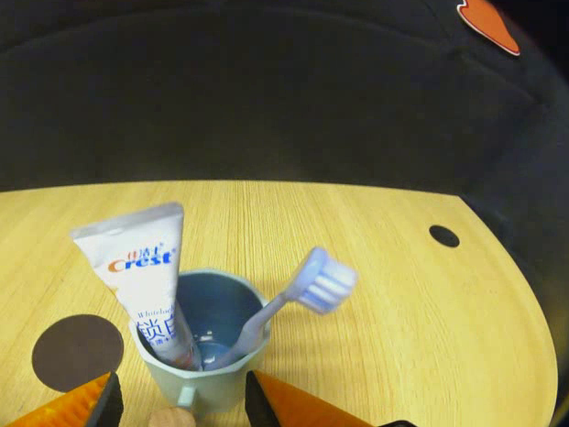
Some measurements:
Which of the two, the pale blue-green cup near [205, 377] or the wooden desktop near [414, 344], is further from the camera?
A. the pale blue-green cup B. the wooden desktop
B.

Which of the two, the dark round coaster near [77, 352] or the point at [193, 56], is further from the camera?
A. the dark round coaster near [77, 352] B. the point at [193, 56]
B.

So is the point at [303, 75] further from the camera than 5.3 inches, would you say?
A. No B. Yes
B.

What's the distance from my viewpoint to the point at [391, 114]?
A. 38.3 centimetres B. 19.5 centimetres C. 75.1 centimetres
A.

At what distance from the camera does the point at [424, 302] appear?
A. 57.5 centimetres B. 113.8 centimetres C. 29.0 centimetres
C.

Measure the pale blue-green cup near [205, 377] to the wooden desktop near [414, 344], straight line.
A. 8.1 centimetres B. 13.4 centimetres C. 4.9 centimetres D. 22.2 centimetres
D.

